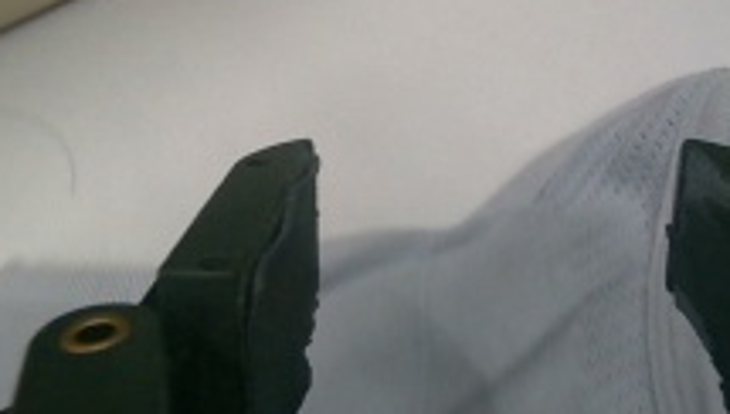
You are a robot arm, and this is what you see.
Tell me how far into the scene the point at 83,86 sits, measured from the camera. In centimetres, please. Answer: About 21.9 centimetres
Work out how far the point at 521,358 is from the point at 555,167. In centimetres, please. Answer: About 5.6 centimetres
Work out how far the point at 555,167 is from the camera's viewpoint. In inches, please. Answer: About 7.6 inches
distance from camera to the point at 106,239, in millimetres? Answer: About 192 millimetres
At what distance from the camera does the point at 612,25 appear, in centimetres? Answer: About 23.0 centimetres
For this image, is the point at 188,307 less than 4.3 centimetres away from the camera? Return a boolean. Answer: False
